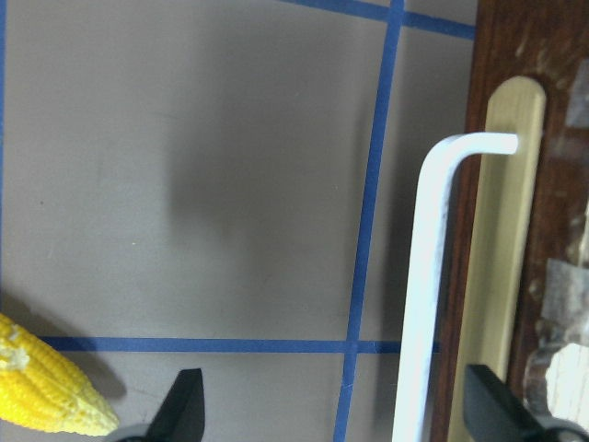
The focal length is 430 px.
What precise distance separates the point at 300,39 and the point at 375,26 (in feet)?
0.178

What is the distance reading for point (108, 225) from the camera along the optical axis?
0.900 ft

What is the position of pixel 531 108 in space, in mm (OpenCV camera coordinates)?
(86, -42, 156)

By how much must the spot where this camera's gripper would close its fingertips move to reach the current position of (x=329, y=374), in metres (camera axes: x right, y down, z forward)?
(0.012, 0.058, 0.166)

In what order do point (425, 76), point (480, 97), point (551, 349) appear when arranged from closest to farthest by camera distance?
point (551, 349), point (480, 97), point (425, 76)

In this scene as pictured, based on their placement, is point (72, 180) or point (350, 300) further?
point (350, 300)

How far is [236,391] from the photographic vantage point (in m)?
0.312

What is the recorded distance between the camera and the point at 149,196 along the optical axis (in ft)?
0.908

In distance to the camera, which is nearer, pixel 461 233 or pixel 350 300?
pixel 461 233

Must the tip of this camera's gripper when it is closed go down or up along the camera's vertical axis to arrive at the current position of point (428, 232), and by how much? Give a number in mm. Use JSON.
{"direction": "up", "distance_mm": 54}

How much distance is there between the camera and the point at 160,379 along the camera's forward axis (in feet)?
0.979

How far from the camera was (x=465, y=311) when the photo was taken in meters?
0.185

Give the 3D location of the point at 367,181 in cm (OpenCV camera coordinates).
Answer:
(5.1, -3.0, 30.8)

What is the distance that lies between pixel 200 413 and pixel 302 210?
0.180 metres

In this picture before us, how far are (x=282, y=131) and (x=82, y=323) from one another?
0.184m

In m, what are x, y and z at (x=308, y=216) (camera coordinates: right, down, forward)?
(0.008, -0.004, 0.303)

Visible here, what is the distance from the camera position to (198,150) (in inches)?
10.98

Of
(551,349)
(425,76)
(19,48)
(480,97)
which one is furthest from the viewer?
(425,76)

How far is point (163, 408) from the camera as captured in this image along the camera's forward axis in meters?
0.119

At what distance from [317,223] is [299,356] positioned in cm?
10.1

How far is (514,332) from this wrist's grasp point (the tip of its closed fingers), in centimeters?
7.4

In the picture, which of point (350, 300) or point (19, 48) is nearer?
point (19, 48)

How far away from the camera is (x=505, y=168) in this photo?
166 millimetres

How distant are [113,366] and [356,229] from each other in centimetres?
19.3

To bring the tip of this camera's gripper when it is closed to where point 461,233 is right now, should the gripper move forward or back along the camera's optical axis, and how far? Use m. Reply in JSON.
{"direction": "forward", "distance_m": 0.029}

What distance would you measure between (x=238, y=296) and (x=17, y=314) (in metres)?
0.141

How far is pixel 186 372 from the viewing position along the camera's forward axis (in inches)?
5.54
